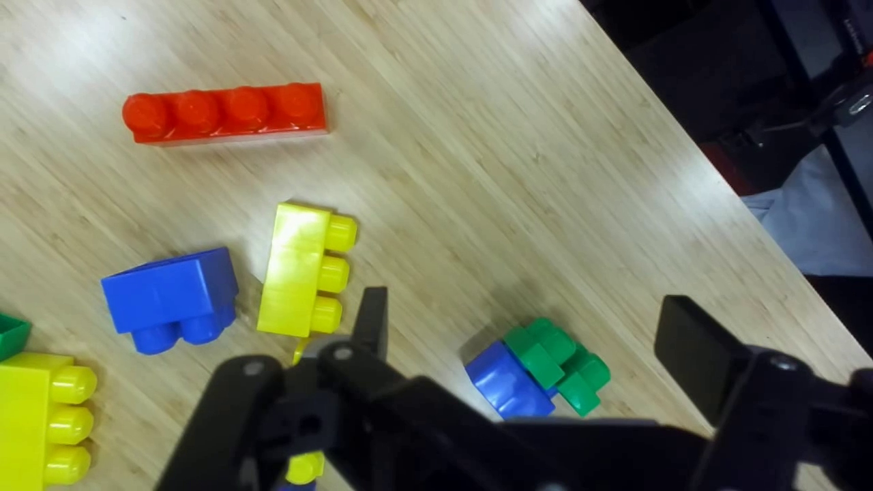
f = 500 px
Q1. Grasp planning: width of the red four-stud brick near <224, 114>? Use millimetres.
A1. Just about 34 millimetres.

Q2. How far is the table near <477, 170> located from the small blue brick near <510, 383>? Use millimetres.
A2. Somewhere around 164 millimetres.

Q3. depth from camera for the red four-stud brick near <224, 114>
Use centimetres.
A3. 33.9 centimetres from the camera.

